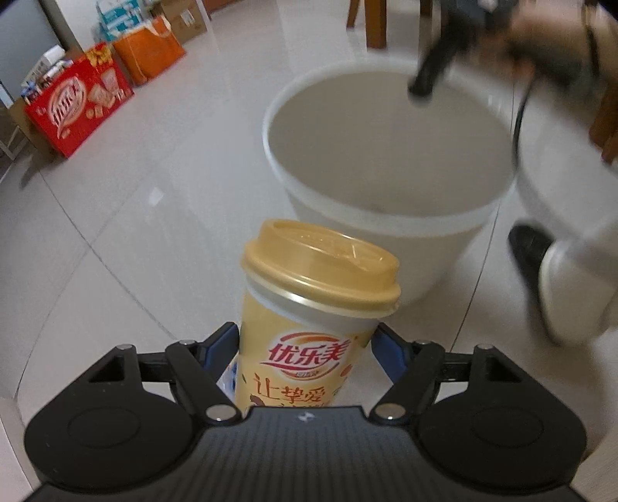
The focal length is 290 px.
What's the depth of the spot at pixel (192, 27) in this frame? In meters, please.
approx. 1.108 meters

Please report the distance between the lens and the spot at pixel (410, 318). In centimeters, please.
approx. 37.0 centimeters

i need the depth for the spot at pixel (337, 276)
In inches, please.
approx. 4.1 inches

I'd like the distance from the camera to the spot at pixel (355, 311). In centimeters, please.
approx. 10.4 centimeters

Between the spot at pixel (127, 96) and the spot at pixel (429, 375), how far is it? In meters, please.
approx. 1.342 meters

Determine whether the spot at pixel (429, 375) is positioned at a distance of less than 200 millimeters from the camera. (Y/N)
Y

